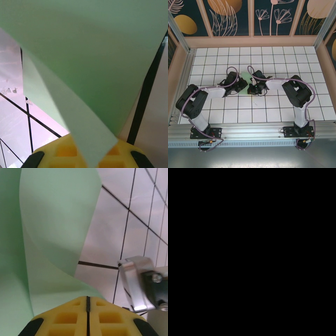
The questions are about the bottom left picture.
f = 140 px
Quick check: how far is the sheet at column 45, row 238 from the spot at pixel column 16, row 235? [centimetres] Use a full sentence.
Taking depth into account, the sheet at column 45, row 238 and the spot at pixel column 16, row 235 are 2.5cm apart.
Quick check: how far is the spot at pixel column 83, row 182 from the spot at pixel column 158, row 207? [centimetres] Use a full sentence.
Taking depth into account, the spot at pixel column 83, row 182 and the spot at pixel column 158, row 207 are 26.7cm apart.
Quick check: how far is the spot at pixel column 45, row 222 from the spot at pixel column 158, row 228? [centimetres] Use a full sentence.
Taking depth into account, the spot at pixel column 45, row 222 and the spot at pixel column 158, row 228 are 32.7cm apart.
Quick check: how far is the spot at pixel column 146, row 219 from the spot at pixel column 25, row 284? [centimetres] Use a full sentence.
Taking depth into account, the spot at pixel column 146, row 219 and the spot at pixel column 25, row 284 are 27.4cm apart.
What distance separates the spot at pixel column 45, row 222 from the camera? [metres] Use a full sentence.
The spot at pixel column 45, row 222 sits 0.123m from the camera.
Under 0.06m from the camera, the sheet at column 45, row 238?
no
